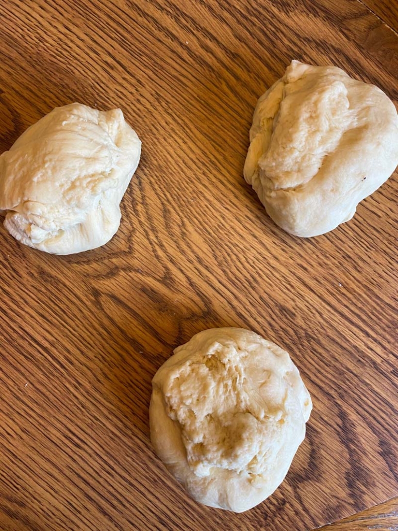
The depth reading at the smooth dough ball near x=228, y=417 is 51.3 cm.
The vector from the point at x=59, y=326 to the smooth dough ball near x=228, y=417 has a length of 16.2 cm.
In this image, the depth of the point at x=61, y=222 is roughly 52.3 cm.
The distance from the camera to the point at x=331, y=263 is 58.6 cm.
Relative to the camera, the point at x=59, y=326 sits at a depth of 56.5 cm.
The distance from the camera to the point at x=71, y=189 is 51.5 cm.
